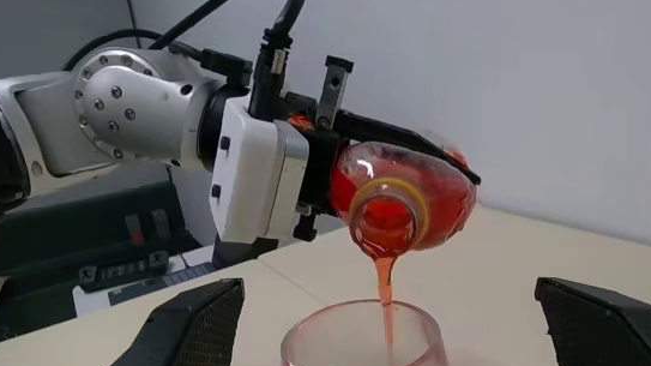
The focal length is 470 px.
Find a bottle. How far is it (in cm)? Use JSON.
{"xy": [402, 199], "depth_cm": 18.8}
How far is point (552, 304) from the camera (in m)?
0.10
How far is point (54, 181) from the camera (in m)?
0.26
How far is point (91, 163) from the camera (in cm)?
26.5
